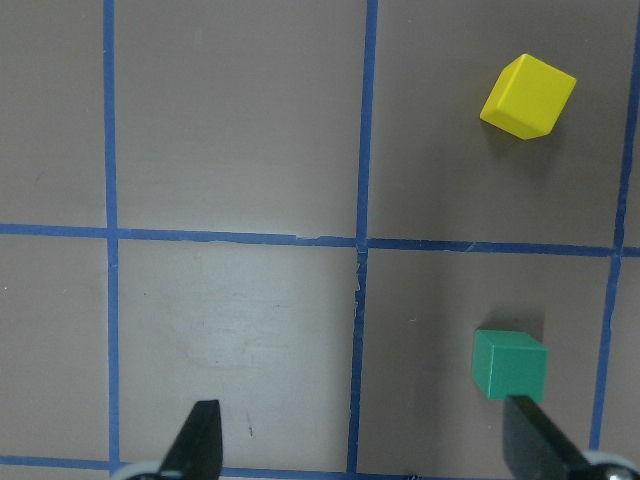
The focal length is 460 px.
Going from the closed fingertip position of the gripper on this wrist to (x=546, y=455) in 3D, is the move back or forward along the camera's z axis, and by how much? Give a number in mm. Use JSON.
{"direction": "back", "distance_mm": 45}

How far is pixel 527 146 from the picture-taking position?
16.92 inches

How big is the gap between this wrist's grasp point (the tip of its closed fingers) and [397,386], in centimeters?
31.5

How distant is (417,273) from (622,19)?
0.294 metres

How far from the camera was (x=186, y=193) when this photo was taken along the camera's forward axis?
440mm

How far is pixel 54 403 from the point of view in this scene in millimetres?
466

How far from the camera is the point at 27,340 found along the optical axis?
18.06 inches

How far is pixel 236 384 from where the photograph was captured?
46.0cm

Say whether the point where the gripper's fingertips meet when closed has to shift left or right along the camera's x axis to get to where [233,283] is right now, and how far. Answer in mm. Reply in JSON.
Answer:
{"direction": "left", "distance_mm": 99}

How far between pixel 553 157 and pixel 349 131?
19.1 centimetres

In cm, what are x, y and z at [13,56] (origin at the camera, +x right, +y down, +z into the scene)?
(-28.7, -17.2, 42.8)

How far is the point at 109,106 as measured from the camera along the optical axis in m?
0.432

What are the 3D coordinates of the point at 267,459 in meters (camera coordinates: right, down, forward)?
(-0.056, 0.220, 0.469)

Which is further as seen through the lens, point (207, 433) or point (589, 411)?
point (589, 411)

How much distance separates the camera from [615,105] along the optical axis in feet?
1.392

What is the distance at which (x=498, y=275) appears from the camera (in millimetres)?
444

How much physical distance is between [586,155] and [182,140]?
0.376 meters

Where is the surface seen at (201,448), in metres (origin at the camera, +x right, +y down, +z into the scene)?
(-0.032, 0.055, 0.123)

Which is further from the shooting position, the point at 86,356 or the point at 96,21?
the point at 86,356

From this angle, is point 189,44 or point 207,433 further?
point 189,44

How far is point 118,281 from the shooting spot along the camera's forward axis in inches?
17.74

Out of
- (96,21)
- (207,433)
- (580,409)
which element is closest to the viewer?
(207,433)

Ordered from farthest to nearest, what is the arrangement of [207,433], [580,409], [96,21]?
[580,409], [96,21], [207,433]

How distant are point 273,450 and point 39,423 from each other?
9.42 inches

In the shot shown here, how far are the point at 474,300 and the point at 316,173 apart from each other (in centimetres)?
19.4

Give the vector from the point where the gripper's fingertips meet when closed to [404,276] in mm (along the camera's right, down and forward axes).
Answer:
(66, -24, 285)

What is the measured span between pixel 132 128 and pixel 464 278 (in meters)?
0.344
